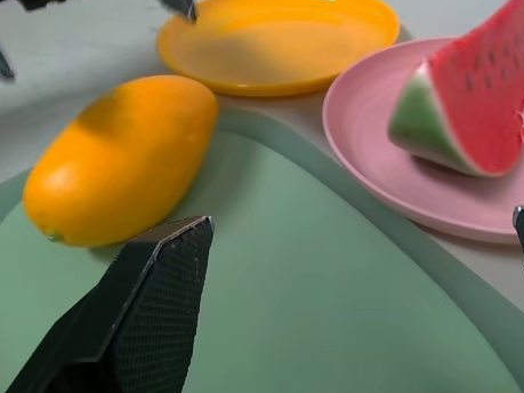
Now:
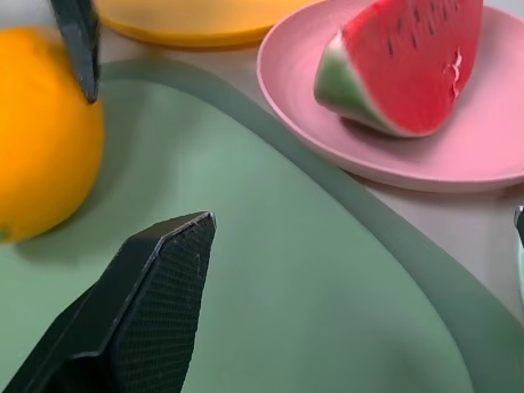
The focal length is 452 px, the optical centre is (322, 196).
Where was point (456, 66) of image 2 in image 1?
[523, 114]
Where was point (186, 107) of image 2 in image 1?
[254, 155]
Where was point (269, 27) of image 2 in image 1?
[335, 75]
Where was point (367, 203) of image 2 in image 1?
[432, 253]
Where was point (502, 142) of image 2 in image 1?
out of view
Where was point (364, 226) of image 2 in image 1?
[430, 276]
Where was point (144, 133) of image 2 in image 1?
[215, 180]
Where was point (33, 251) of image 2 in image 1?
hidden
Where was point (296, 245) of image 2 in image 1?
[361, 294]
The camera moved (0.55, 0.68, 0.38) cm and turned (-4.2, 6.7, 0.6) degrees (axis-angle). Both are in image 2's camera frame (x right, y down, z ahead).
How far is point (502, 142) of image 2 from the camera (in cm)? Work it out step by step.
Same point in image 1: out of view, so can't triangulate
Estimated depth: about 24.3 cm
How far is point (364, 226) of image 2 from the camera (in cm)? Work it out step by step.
Same point in image 1: (430, 276)
Lens distortion: small
With the camera's turn undone = (430, 276) rotated by (4.2, -6.7, -0.6) degrees = (375, 240)
Parallax in y = 240 - 226 = 14 px
Pixels from centre = 240 - 196 = 44 px
Depth = (focal length * move down - pixels from centre * move ahead) / parallax = (452 * 0.68 - 44 * 0.38) / 14 = (307.36 - 16.72) / 14 = 290.64 / 14 = 20.8 cm
